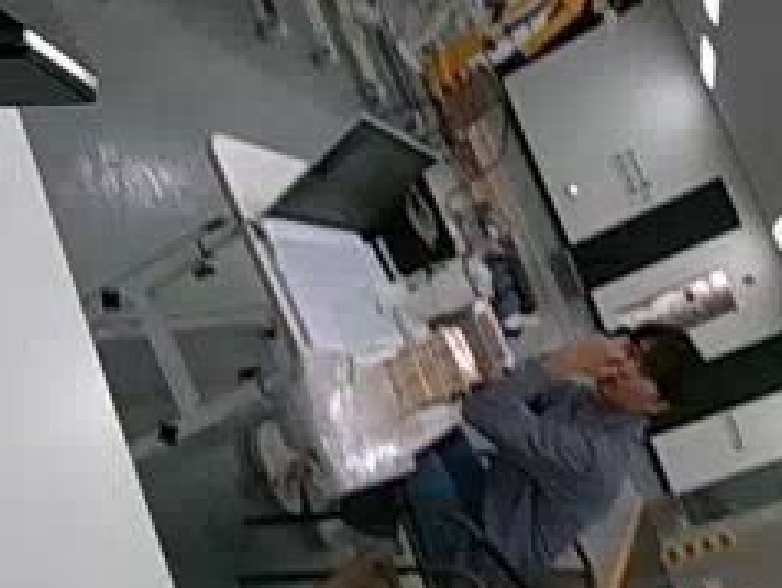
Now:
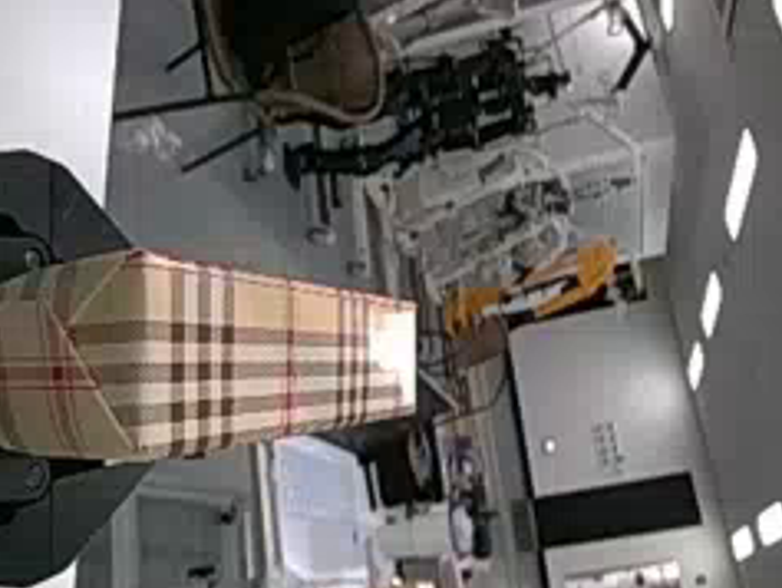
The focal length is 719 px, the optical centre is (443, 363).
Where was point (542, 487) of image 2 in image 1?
[575, 232]
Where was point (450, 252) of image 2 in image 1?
[416, 9]
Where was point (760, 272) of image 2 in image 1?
out of view
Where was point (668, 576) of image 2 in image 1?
[716, 285]
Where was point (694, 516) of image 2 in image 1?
[732, 220]
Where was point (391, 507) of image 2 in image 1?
[409, 275]
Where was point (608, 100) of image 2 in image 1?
out of view
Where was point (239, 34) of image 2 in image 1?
out of view
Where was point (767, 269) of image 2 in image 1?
out of view
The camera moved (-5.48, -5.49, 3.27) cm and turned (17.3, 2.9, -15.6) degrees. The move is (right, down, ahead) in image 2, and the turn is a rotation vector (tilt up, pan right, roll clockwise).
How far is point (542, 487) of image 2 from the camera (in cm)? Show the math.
Same point in image 1: (575, 232)
Lens distortion: small
Without the rotation = (575, 232) rotated by (-17.3, -2.9, 15.6) degrees = (538, 484)
Parallax in x = 538 - 542 = -4 px, too small to triangulate
Estimated depth: about 1007.8 cm
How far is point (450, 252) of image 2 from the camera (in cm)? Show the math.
Same point in image 1: (416, 9)
Lens distortion: small
Without the rotation = (416, 9) rotated by (-17.3, -2.9, 15.6) degrees = (443, 248)
Parallax in x = 443 - 450 = -7 px, too small to triangulate
Estimated depth: about 553.7 cm
